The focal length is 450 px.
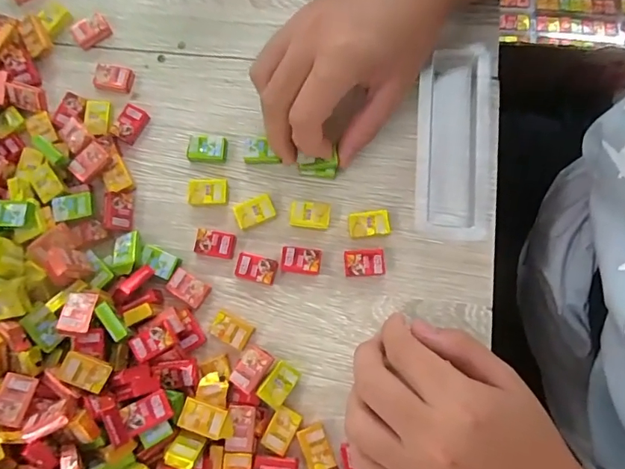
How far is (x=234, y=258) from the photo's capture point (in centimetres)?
30.3

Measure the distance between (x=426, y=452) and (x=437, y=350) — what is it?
55 millimetres

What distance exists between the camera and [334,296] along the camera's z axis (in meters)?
0.30

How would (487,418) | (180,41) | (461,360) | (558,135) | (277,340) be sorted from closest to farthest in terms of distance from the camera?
(487,418)
(461,360)
(277,340)
(180,41)
(558,135)

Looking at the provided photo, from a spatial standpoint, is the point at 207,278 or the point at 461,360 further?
the point at 207,278

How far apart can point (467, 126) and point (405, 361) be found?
0.570ft

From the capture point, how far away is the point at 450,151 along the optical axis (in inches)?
12.36

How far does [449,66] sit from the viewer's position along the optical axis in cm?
31.8

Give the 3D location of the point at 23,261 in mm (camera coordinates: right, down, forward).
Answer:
(-180, 17, 280)

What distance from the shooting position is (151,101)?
32.9 cm

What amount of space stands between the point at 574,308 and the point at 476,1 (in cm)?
23.2

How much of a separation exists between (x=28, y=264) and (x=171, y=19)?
0.21 m

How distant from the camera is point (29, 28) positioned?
328 millimetres

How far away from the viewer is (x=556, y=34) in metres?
0.69

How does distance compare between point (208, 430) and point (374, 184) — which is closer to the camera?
point (208, 430)

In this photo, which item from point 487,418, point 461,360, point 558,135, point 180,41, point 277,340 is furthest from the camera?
point 558,135

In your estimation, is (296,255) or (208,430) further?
(296,255)

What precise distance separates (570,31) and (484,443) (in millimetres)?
697

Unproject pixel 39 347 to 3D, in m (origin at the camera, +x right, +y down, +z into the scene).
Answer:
(-0.158, 0.066, 0.260)

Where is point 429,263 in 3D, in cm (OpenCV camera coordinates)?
(7.8, 1.9, 29.8)

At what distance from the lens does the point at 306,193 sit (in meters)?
0.31

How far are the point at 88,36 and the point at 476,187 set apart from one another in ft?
0.99

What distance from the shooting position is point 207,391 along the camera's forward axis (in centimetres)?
27.3
